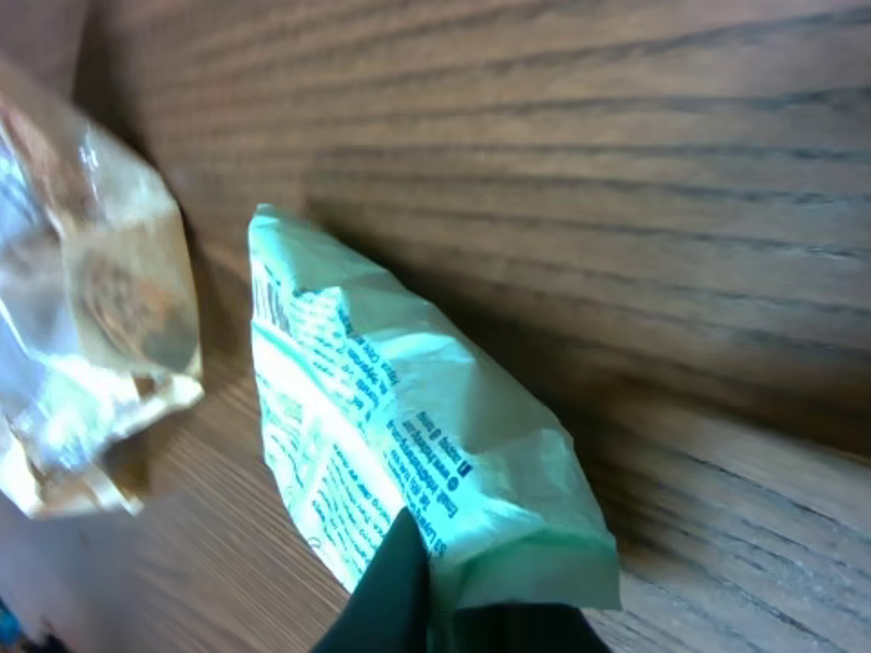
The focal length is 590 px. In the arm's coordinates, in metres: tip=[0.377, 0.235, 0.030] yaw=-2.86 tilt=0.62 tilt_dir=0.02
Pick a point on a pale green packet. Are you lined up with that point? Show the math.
Pale green packet: at (405, 425)
Where the gripper would land, going straight down: (578, 451)
Offset right in the image ≈ -0.011 m
Offset up in the image ≈ 0.019 m
Image right, in the arm's axes = (cos(yaw), sin(yaw)) = (cos(-2.86), sin(-2.86)) = (-0.961, -0.278)
Image up, in the arm's axes = (-sin(yaw), cos(yaw)) = (0.278, -0.961)
Move = offset right * image right + offset up * image up = -0.011 * (-0.961, -0.278) + 0.019 * (0.278, -0.961) = (0.016, -0.015) m
Goal = tip + move = (0.377, 0.235) + (0.016, -0.015) = (0.393, 0.220) m
Length of the move = sqrt(0.016^2 + (-0.015)^2) = 0.022 m
Lined up (within 0.02 m)? 0.022 >= 0.02, so no
